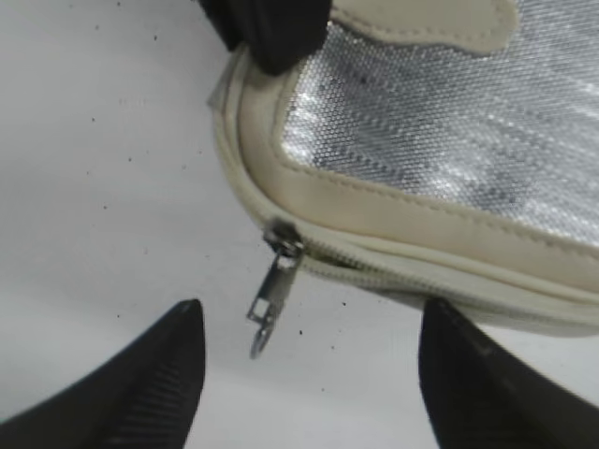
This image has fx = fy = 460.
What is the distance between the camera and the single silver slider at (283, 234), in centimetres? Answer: 11.7 centimetres
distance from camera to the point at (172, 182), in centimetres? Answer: 26.9 centimetres
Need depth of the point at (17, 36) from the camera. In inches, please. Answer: 11.2 inches
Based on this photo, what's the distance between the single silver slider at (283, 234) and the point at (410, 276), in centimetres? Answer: 3.3 centimetres
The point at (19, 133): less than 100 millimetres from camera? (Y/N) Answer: N
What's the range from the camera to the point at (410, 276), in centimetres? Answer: 11.2 centimetres
